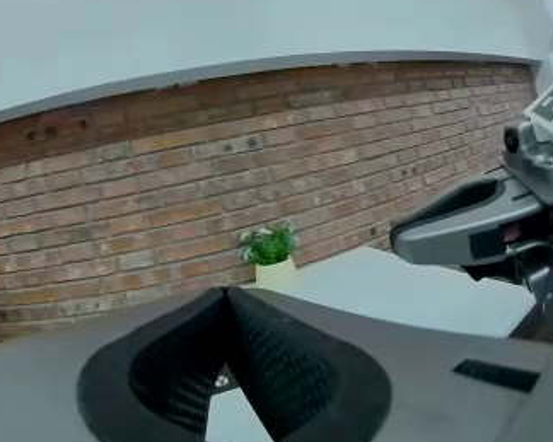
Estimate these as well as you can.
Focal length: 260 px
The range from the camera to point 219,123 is 795 mm.
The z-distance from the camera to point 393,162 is 1051 mm.
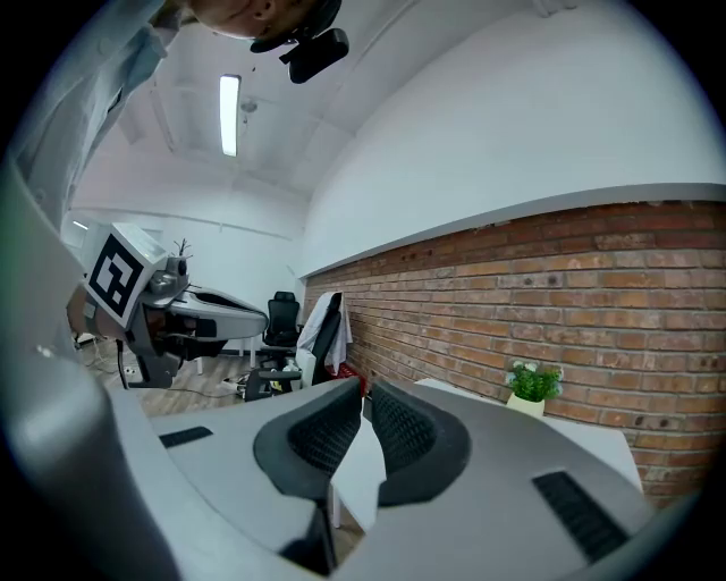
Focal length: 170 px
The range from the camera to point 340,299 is 1224 mm.
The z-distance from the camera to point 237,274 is 2460 mm.
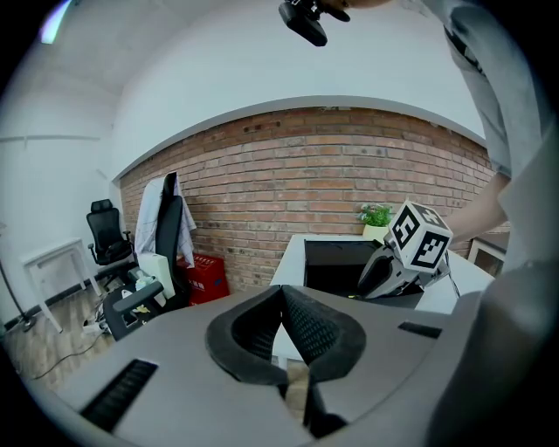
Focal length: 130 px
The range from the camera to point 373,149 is 564 mm.
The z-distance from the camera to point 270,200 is 748 mm.
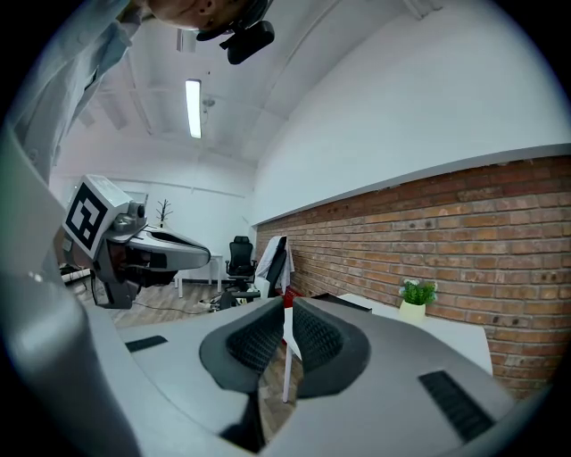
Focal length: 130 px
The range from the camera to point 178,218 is 2518 mm.
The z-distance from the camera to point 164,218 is 2351 mm.
